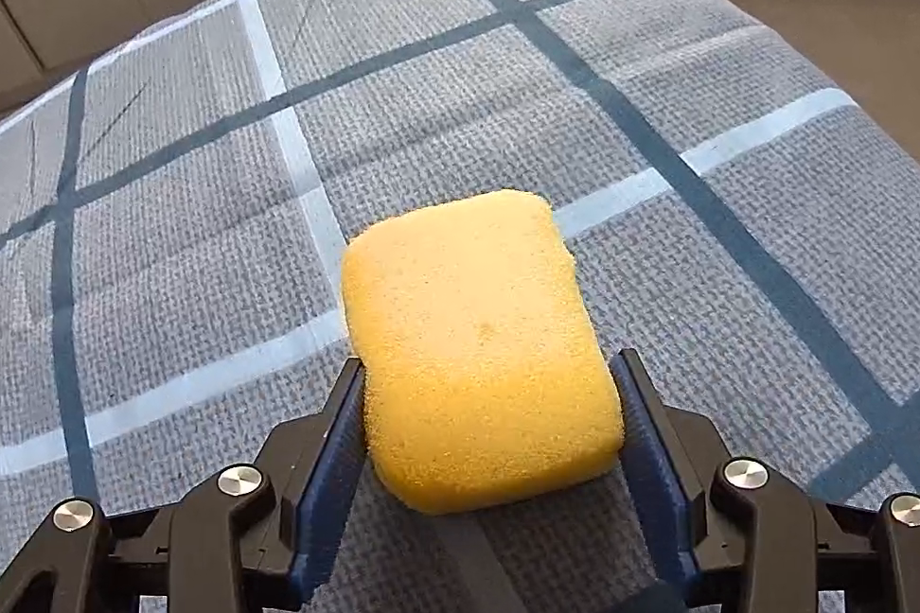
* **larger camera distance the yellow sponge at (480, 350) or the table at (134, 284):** table
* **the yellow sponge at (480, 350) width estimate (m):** 0.047
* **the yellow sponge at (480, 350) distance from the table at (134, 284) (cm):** 13.3
